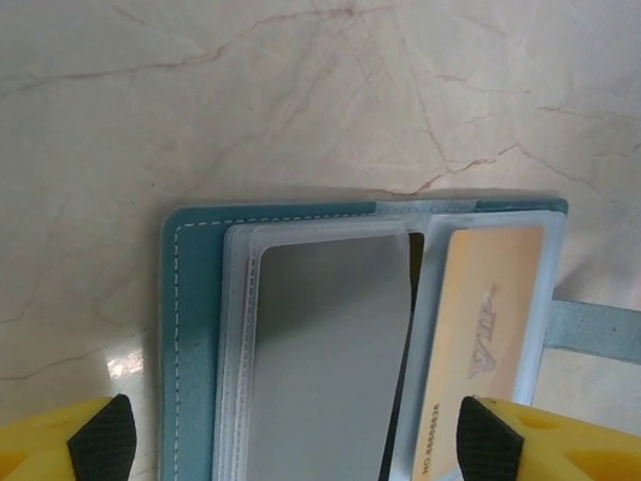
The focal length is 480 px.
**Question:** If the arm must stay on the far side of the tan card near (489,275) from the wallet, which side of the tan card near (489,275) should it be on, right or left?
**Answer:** right

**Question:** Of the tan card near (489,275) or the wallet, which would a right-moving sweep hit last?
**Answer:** the tan card

